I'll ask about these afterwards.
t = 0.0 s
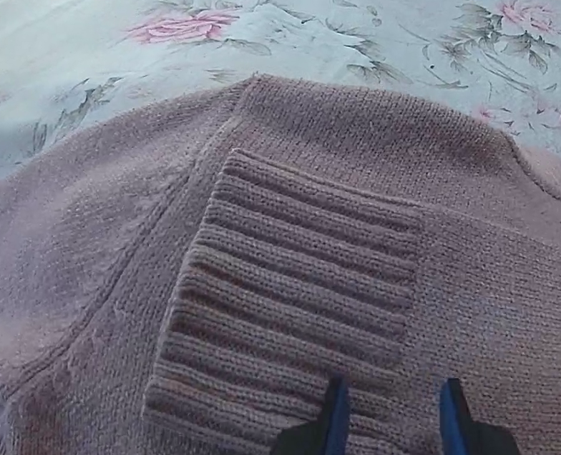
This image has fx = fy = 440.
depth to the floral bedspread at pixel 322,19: 398 mm
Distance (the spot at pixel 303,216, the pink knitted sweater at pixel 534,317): 91 mm
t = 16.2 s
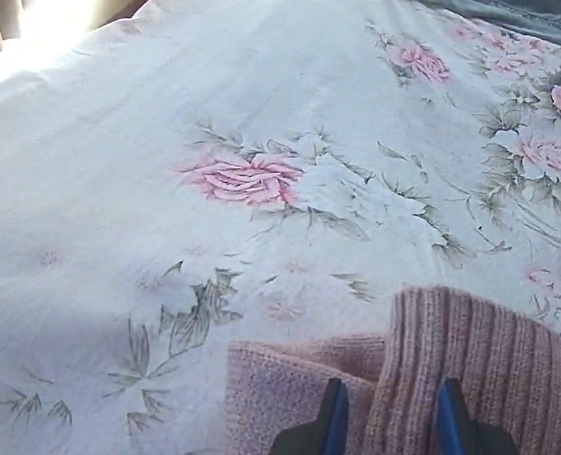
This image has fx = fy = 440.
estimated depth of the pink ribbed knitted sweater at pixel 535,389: 117 mm
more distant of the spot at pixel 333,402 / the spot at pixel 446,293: the spot at pixel 446,293
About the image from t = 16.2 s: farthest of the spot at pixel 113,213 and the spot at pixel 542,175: the spot at pixel 542,175
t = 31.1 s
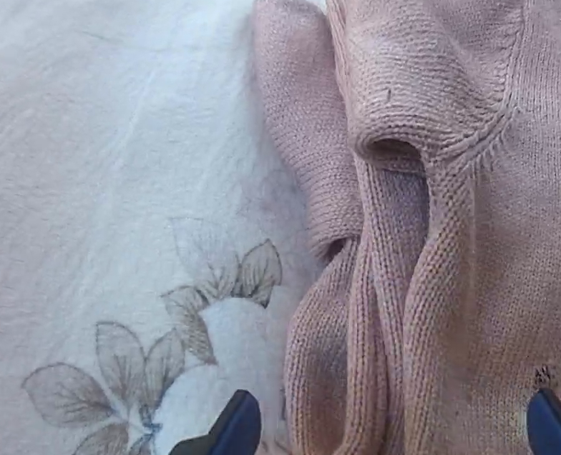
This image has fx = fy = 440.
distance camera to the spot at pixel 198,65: 211 mm
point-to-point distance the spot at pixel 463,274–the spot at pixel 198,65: 162 mm
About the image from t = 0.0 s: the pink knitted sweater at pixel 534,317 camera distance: 138 mm
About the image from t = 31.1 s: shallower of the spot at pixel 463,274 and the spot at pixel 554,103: the spot at pixel 463,274
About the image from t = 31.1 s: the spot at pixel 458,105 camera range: 140 mm
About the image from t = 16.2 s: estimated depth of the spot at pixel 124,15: 1386 mm
